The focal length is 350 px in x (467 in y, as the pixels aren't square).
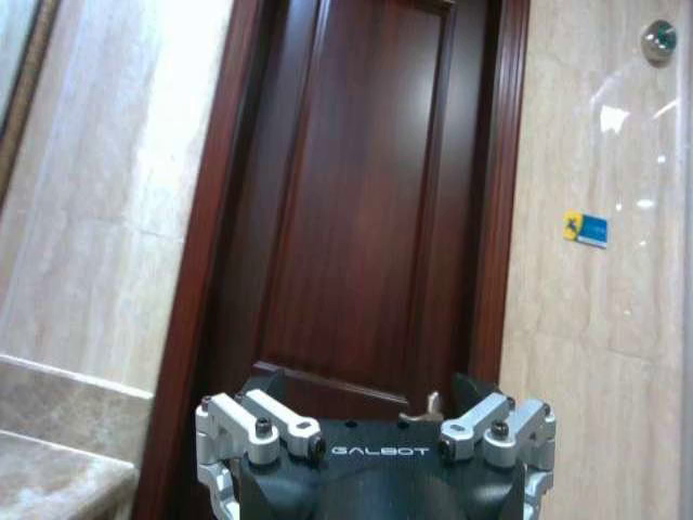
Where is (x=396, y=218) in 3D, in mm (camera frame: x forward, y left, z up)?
(1001, -133, 102)

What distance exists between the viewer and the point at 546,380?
857mm

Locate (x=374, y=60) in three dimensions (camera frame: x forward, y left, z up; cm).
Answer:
(105.0, -7.3, 46.0)

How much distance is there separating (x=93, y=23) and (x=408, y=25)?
0.87m

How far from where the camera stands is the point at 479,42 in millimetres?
1060

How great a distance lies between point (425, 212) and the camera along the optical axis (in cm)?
100.5

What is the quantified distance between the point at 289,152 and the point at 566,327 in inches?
31.78

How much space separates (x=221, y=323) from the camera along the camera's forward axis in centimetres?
92.9

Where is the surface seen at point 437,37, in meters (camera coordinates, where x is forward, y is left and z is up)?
(1.063, -0.267, 0.518)

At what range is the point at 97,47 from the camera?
0.93 m

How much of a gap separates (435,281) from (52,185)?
99.5 cm

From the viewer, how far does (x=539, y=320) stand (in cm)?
87.7

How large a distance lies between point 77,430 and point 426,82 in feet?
3.63

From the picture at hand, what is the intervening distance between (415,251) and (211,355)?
0.58 m

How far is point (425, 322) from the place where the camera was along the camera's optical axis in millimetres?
964

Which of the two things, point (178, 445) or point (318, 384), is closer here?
point (178, 445)

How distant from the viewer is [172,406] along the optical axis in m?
0.80

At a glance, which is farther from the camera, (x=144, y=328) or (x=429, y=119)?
(x=429, y=119)

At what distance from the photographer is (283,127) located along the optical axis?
1012 mm

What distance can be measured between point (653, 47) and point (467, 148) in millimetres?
538
